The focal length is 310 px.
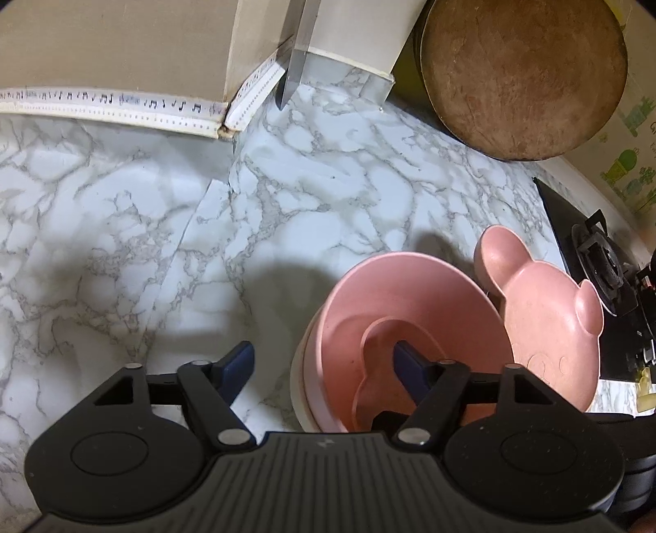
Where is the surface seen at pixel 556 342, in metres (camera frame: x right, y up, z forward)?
(0.252, -0.076, 0.254)

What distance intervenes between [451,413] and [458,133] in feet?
1.589

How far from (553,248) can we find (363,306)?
43.2cm

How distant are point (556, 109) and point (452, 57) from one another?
8.19 inches

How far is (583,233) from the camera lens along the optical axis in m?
0.453

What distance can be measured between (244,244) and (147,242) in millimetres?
78

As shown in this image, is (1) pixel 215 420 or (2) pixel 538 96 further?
(2) pixel 538 96

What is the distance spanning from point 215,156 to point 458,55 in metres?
0.345

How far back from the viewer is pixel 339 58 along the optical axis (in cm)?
35.2

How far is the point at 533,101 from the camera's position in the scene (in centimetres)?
34.0

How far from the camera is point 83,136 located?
20.6cm

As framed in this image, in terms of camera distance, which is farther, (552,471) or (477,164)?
(477,164)

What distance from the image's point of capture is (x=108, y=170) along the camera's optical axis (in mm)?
226

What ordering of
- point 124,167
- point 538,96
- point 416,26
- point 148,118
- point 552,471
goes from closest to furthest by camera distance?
point 552,471, point 148,118, point 124,167, point 416,26, point 538,96

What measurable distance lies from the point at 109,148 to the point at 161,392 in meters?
0.258

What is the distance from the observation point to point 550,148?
0.409 m

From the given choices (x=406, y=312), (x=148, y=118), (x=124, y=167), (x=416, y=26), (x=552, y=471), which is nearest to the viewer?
(x=552, y=471)

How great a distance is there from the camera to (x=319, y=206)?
0.903 feet

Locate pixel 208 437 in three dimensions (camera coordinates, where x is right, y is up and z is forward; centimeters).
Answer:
(-2.6, -3.7, 5.8)

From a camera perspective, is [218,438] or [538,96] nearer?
[218,438]

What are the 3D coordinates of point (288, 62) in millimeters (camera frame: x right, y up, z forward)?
(-39, 235, 283)

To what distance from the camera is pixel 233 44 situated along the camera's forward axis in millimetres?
159

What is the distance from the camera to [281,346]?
0.665 ft
